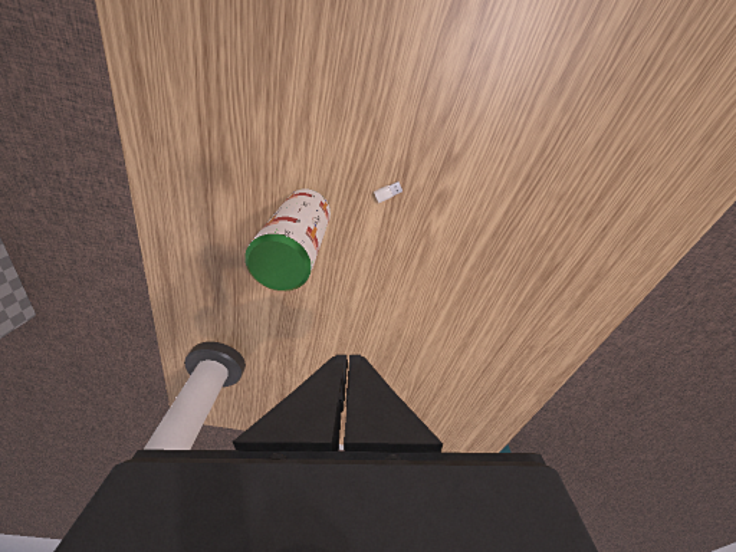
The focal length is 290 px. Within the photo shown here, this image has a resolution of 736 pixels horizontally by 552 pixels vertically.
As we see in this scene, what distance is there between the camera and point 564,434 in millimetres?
1908

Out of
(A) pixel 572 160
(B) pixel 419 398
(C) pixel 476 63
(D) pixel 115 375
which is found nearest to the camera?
(C) pixel 476 63

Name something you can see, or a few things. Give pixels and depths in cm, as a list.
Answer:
- can (289, 242): 21.9 cm
- plug (388, 191): 32.1 cm

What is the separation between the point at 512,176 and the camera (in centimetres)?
31.9

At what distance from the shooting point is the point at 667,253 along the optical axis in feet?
1.206

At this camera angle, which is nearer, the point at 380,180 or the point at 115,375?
the point at 380,180

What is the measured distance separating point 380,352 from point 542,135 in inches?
14.02

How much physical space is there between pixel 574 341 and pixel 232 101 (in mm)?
556

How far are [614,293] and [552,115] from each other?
0.268m

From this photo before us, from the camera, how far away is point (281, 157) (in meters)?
0.312

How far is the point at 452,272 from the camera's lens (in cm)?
38.6

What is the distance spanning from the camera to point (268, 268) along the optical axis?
0.229m

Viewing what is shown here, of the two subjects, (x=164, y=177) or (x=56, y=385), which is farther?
(x=56, y=385)

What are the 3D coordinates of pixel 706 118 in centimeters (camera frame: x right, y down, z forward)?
(33.8, -15.7, 28.8)

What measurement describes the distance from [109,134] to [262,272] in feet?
3.923

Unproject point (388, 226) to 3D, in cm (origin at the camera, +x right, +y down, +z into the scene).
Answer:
(2.5, -6.1, 35.2)

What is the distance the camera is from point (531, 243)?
36.2 cm

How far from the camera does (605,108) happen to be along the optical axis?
285mm
